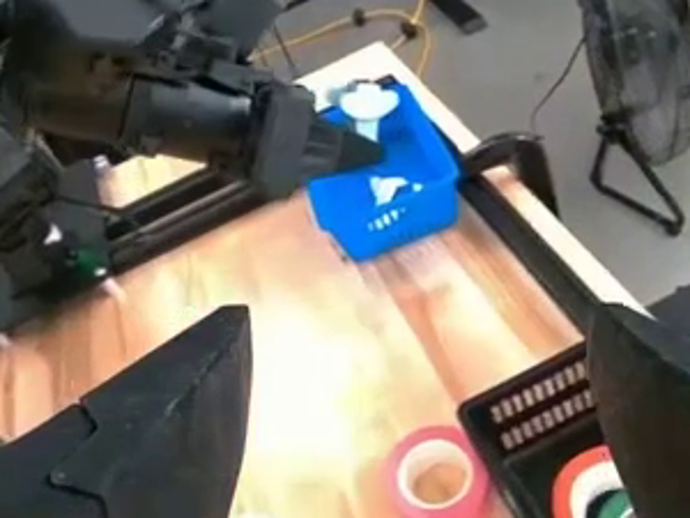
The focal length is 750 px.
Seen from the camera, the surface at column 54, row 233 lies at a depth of 677 millimetres.
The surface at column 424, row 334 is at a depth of 545 millimetres.
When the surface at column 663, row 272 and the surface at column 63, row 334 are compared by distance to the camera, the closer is the surface at column 63, row 334.
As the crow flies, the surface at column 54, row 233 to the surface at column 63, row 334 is 92 millimetres.
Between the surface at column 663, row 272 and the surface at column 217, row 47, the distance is 1384 millimetres.
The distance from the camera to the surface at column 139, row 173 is 809 millimetres.
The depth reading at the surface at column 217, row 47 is 397 millimetres.
